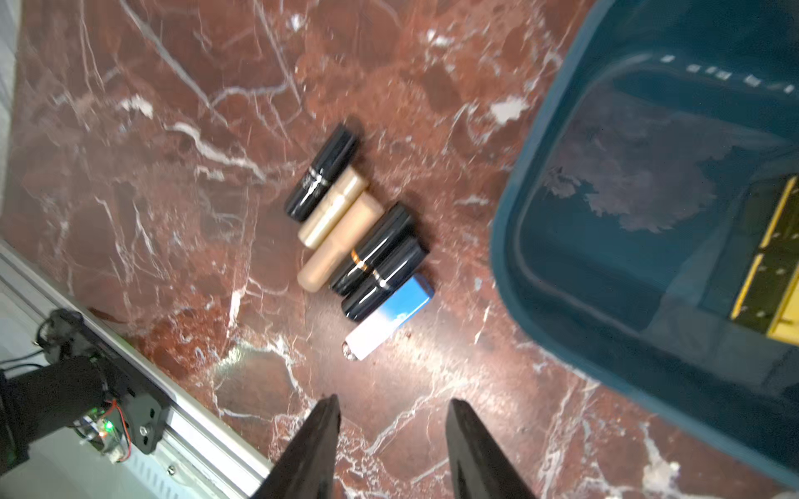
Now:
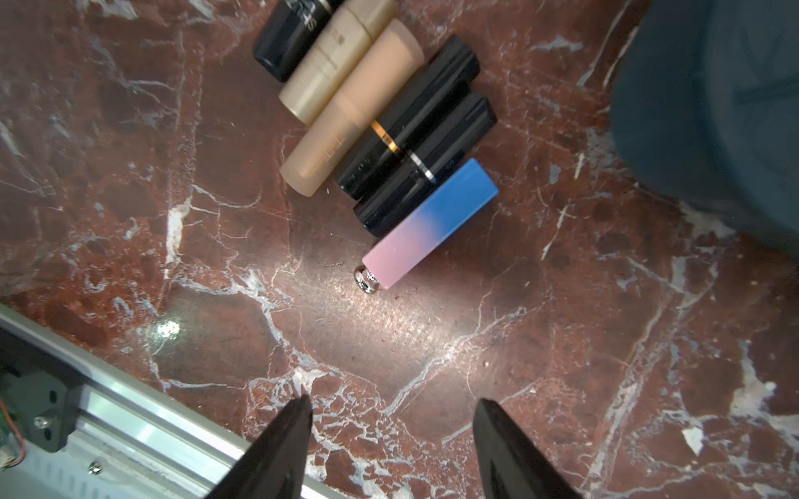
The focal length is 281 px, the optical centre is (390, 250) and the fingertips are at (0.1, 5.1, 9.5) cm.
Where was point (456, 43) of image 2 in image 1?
[399, 209]
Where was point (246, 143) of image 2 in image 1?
[280, 253]
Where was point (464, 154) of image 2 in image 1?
[409, 272]
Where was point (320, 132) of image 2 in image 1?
[320, 256]
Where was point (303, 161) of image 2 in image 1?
[311, 272]
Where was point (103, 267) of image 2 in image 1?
[191, 326]
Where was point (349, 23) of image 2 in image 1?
[336, 195]
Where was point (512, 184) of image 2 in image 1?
[450, 289]
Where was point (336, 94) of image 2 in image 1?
[329, 234]
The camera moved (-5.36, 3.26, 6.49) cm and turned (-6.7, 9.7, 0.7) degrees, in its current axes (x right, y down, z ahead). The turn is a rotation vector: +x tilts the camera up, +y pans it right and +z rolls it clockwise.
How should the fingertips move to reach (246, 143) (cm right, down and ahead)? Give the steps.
In image 1: (280, 253)
Lens distortion: small, but non-square pixels can throw off triangulation
Depth: about 15.6 cm
Right of the camera: about -8.0 cm
Down from the camera: about -5.5 cm
From the fingertips = (right, down, depth) - fingertips = (-8.0, -5.5, 15.6) - (0.1, 5.1, 9.5) = (-8.1, -10.6, 6.1) cm
Is that point where the fingertips would close? no
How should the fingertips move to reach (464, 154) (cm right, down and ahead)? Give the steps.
In image 1: (409, 272)
Lens distortion: small
With the camera's turn undone = (409, 272) rotated by (6.7, -9.7, -0.7) degrees = (361, 239)
Parallax in x = 361 - 464 = -103 px
Pixels from centre = 361 - 390 = -29 px
Depth = (focal length * move right - pixels from centre * move ahead) / parallax = (281 * (-5.36) - (-29) * 6.49) / (-103) = (-1506.16 - (-188.21)) / (-103) = -1317.95 / (-103) = 12.8 cm
Right of the camera: about 3.4 cm
Down from the camera: about -4.1 cm
From the fingertips = (right, down, depth) - fingertips = (3.4, -4.1, 12.8) - (0.1, 5.1, 9.5) = (3.3, -9.2, 3.3) cm
Is that point where the fingertips would close? no
